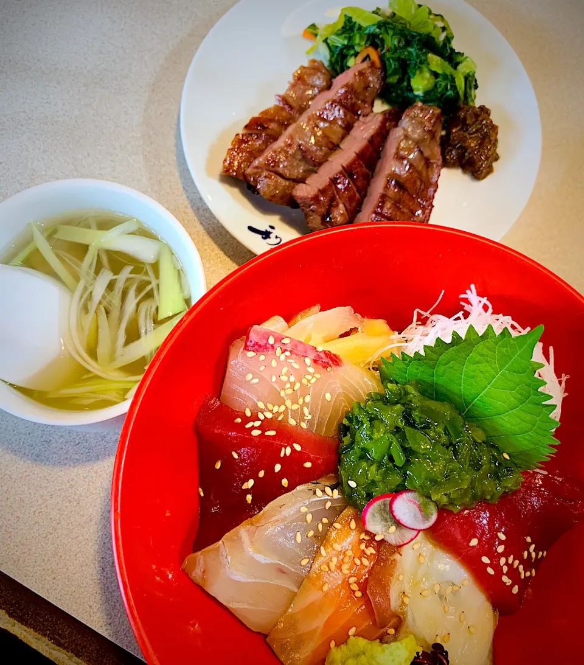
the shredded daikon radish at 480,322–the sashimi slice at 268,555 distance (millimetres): 115
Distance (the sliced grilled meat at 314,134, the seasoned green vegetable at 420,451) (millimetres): 175
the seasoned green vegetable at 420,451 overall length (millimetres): 60
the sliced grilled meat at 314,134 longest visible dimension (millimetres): 80
